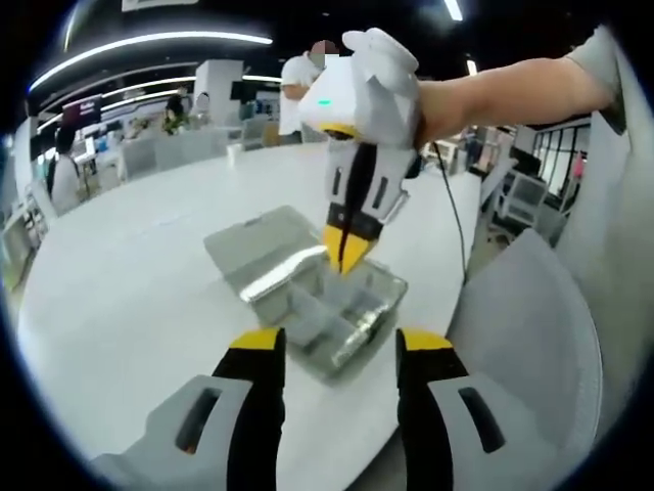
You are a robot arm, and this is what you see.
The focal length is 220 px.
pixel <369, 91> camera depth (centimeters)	10.1
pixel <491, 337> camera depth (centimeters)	20.1
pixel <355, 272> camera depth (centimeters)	31.3
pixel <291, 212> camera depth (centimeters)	35.9
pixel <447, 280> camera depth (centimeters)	35.5
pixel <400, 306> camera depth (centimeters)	30.0
